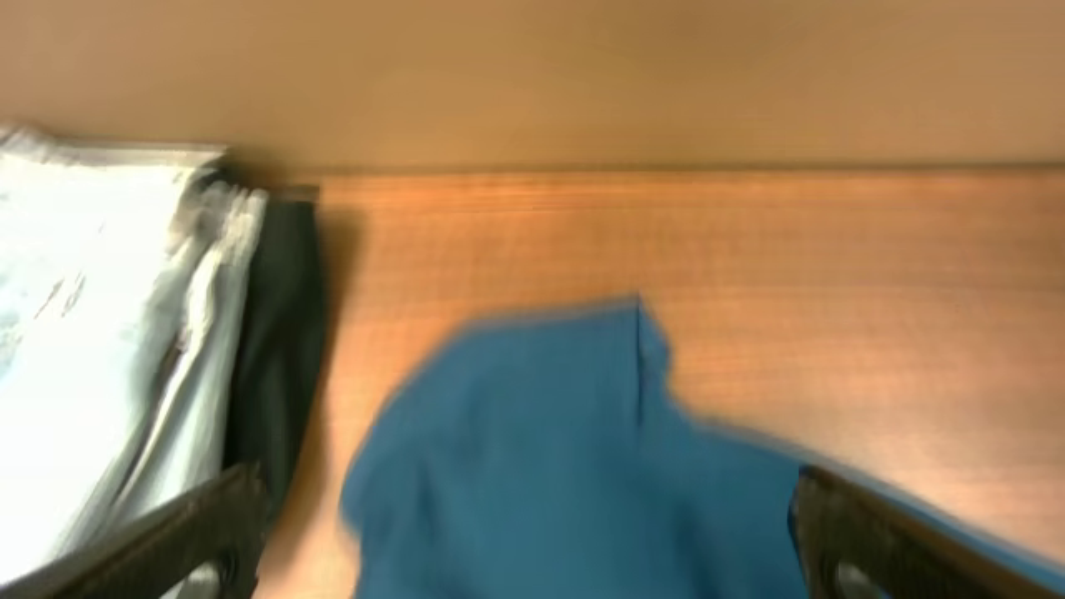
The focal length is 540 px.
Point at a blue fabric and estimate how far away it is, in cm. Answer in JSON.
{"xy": [541, 488], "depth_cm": 33.5}
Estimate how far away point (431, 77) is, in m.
0.30
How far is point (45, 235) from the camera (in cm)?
28.5
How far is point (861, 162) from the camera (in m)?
0.43
